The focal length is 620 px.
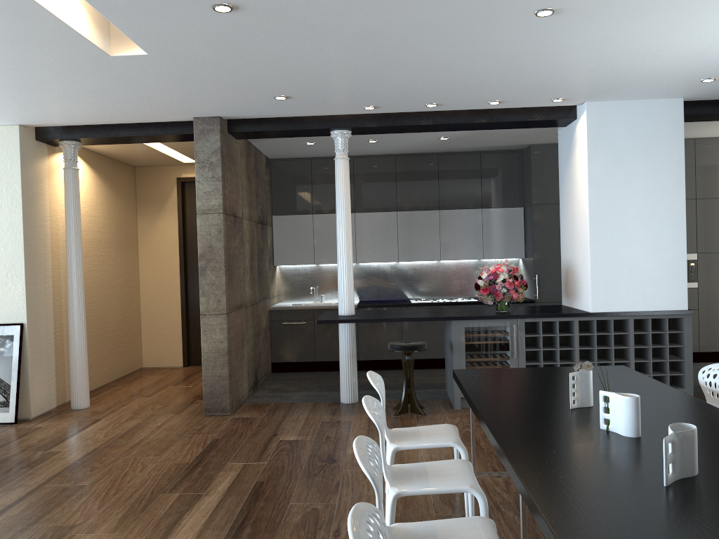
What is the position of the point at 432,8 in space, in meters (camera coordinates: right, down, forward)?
(0.43, -1.54, 3.66)

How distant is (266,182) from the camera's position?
338 inches

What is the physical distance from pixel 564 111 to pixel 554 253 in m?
2.48

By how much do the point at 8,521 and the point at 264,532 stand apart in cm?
163

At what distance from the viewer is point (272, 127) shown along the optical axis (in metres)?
6.48

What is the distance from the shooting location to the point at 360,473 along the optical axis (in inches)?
176

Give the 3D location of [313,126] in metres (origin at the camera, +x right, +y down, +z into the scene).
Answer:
(-0.48, -1.48, 6.46)

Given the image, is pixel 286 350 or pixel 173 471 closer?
pixel 173 471

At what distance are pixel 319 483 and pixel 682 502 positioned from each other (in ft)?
8.96

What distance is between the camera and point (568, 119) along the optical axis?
638 centimetres

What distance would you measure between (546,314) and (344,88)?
2909 millimetres

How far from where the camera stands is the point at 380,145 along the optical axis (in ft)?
26.6

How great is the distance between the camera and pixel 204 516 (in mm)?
3781

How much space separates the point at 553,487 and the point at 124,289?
7.68 metres

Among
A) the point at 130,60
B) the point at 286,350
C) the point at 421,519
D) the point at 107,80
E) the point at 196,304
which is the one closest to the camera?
the point at 421,519

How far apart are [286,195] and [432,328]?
278 centimetres

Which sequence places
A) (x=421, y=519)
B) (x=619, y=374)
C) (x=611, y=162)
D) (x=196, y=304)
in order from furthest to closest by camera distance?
(x=196, y=304)
(x=611, y=162)
(x=619, y=374)
(x=421, y=519)

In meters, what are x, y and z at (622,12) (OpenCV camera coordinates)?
(1.61, -1.58, 3.82)

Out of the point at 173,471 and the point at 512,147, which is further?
the point at 512,147

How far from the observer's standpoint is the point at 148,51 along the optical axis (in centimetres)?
425

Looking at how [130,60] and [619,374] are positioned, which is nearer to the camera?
[619,374]

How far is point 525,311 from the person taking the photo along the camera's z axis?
639cm

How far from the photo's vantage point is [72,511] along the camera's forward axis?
393 centimetres
